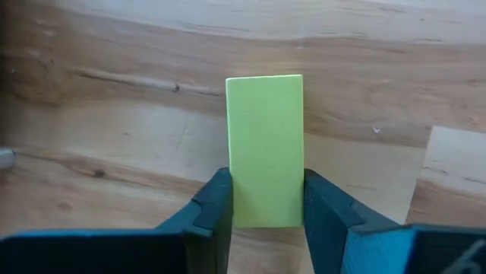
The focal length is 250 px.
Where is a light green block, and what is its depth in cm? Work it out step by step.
Pixel: (263, 98)
Edges: (263, 76), (269, 226)
Span in pixels = sqrt((269 - 263)^2 + (226 - 76)^2) = 150 px
Actual span: about 5.7 cm
Distance from the camera = focal length * actual span / span in pixels = 250 * 5.7 / 150 = 9.5 cm
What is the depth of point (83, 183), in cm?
12.1
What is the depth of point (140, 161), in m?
0.115
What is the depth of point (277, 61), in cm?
9.9
